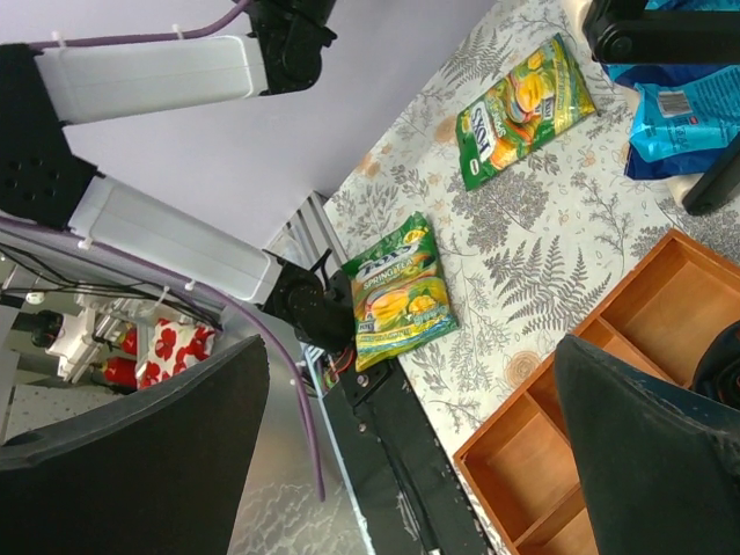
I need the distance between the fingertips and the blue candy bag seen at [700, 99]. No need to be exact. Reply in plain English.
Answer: The distance separating the blue candy bag seen at [700, 99] from the fingertips is 36 cm.
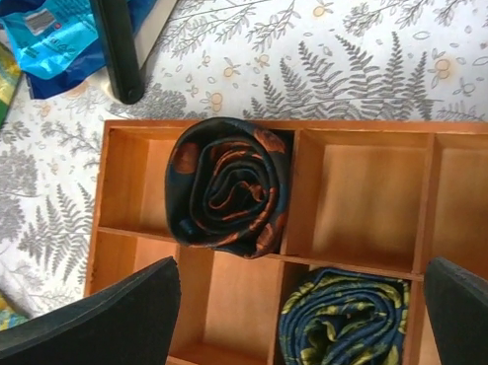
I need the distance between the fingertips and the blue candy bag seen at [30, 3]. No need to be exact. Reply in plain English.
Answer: The distance separating the blue candy bag seen at [30, 3] from the fingertips is 37 cm.
